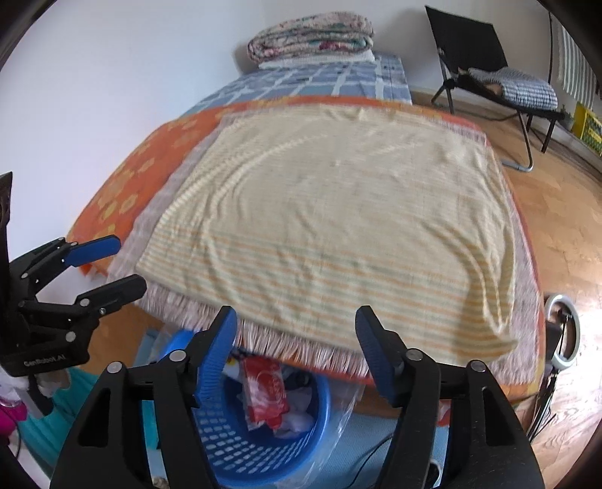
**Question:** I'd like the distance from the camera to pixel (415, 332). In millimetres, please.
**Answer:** 192

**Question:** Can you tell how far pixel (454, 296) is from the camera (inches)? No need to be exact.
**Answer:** 8

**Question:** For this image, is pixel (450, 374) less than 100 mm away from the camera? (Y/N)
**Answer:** Y

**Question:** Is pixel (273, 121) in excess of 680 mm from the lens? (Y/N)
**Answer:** N

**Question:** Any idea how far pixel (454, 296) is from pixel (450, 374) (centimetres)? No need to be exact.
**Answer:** 18

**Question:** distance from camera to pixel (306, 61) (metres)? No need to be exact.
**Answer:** 1.00

